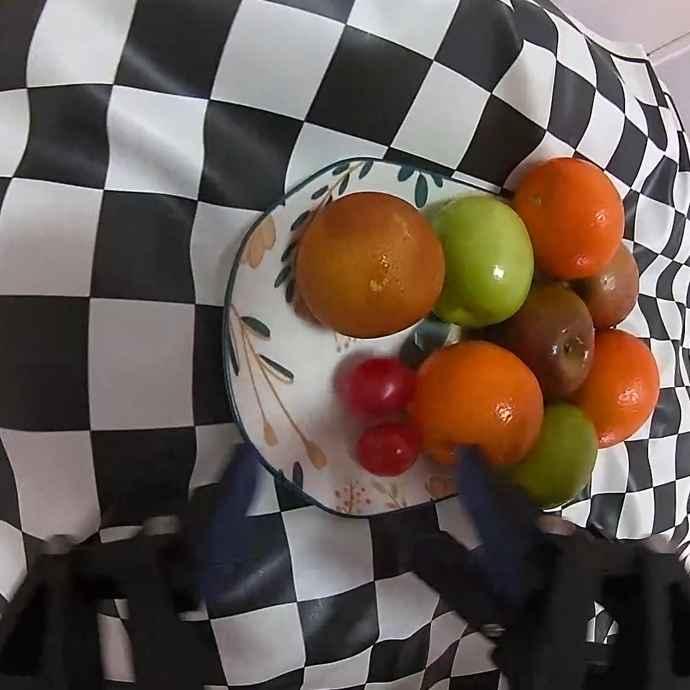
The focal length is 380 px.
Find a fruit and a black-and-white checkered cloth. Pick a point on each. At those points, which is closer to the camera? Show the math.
Fruit: at (369, 268), depth ≈ 11.9 cm
Black-and-white checkered cloth: at (70, 147), depth ≈ 9.6 cm
Compare the depths: 9.6 < 11.9
Answer: black-and-white checkered cloth
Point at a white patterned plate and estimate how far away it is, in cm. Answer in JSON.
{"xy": [282, 359], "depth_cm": 15.2}
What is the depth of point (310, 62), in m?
0.111
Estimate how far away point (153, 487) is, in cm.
11.9
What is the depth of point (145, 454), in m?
0.117
